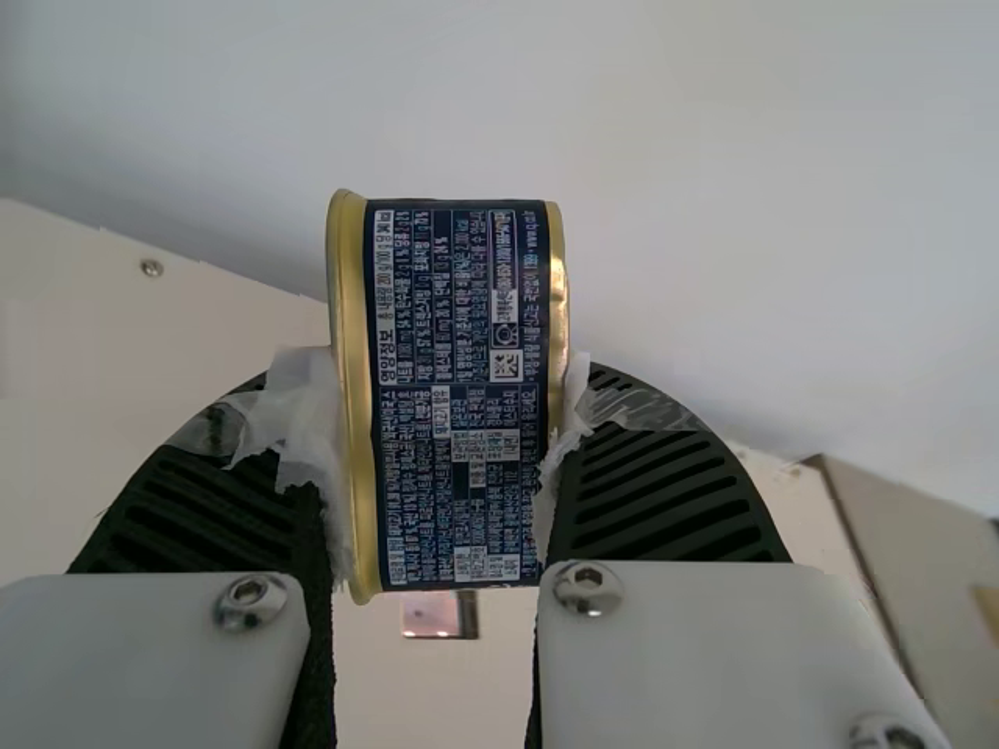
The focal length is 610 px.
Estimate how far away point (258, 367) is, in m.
0.430
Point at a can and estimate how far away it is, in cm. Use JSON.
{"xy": [448, 289], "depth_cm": 11.4}
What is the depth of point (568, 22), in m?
0.392
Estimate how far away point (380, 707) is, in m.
0.374
